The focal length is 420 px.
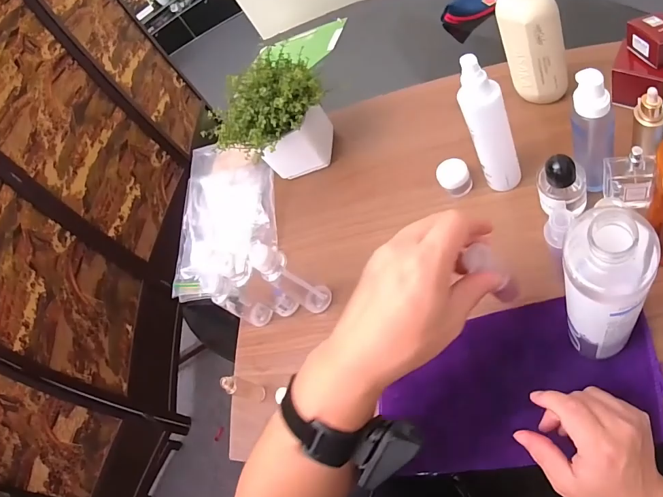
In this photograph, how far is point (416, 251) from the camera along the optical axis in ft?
0.859

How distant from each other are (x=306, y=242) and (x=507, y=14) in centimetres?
40.1

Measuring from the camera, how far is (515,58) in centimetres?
45.6

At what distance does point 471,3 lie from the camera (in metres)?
0.681

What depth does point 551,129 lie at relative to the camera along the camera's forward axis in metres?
0.493

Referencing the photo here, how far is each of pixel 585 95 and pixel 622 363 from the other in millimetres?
258

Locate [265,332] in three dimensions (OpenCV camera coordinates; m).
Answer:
(-0.092, 0.111, 0.556)

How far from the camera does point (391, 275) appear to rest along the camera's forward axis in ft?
0.869

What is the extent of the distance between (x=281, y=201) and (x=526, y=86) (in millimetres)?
404

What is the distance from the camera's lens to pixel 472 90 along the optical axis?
36.0 cm

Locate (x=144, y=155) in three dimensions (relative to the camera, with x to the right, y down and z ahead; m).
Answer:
(-0.721, -0.337, 1.434)

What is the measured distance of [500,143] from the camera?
41.4 cm

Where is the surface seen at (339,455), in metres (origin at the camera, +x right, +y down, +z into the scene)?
(-0.001, 0.150, 0.281)

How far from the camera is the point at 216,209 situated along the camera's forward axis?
70.2 cm

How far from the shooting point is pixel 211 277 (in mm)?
497

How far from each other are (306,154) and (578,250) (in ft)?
1.548
